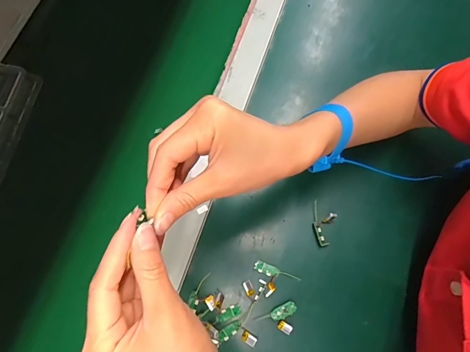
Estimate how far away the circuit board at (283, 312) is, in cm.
35.2
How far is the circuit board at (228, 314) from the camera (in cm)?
35.4
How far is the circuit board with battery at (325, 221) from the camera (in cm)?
38.1
